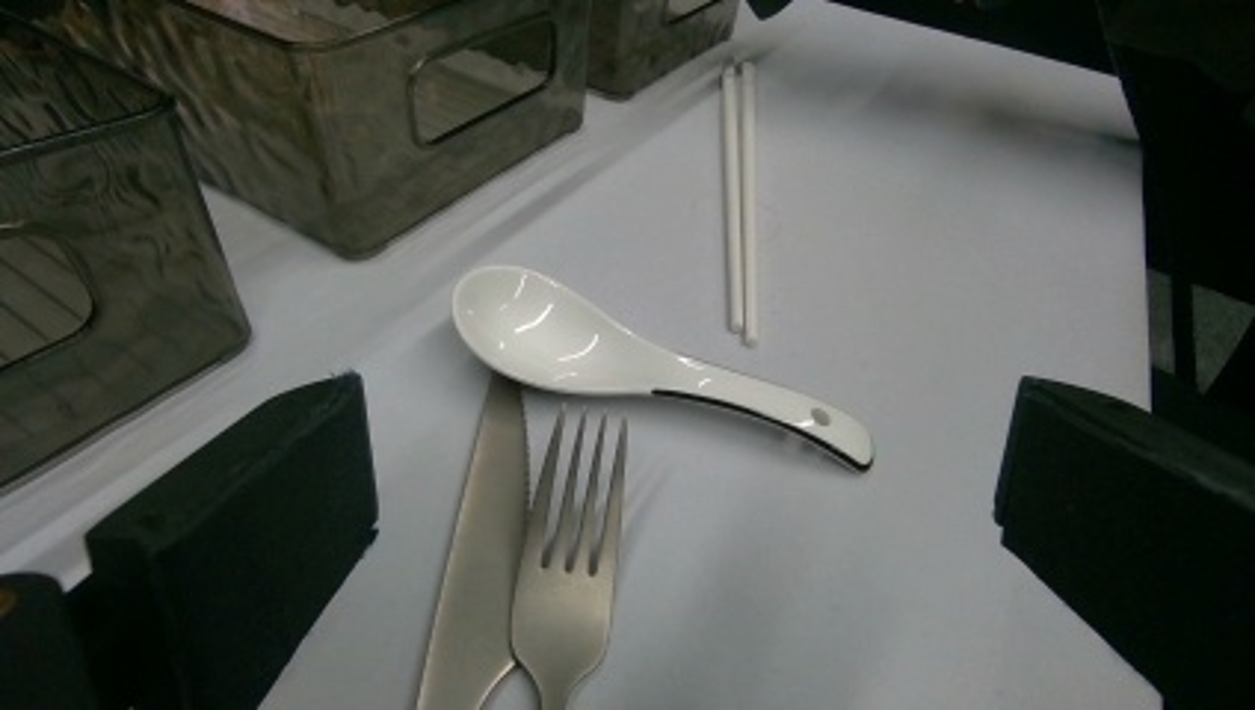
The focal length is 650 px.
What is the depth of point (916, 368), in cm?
22.8
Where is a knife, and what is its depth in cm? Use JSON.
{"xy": [469, 664], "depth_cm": 14.2}
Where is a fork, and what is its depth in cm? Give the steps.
Location: (563, 593)
Edges: (522, 556), (613, 566)
Size in pixels = sqrt((613 - 522)**2 + (566 - 556)**2) = 92 px
Physical size ~ 2.3 cm
Distance = focal length * physical size / size in pixels = 650 * 2.3 / 92 = 16.2 cm
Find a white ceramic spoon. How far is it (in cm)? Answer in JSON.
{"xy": [543, 335], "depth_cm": 20.6}
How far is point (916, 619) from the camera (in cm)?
16.2
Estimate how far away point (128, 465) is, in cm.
16.8
